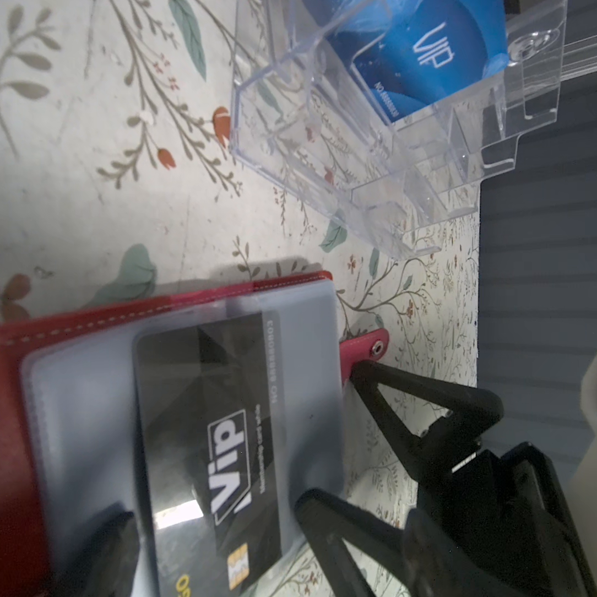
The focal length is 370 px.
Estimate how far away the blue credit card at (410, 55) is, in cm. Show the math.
Real size ≈ 7.1 cm
Edges: (338, 55), (508, 55)
Size in pixels = 508 - 338 = 170 px
Distance = focal length · real size / size in pixels = 370 · 7.1 / 170 = 15.5 cm
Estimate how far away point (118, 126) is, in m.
0.097
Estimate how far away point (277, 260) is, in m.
0.157
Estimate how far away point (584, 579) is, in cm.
12.3
